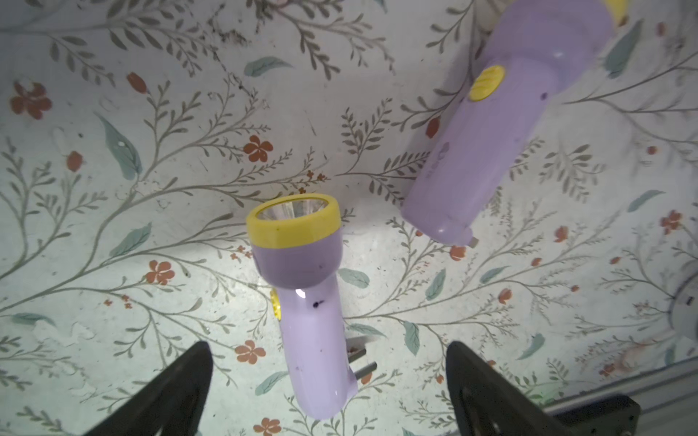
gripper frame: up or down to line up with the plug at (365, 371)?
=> Down
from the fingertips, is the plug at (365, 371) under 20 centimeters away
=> Yes
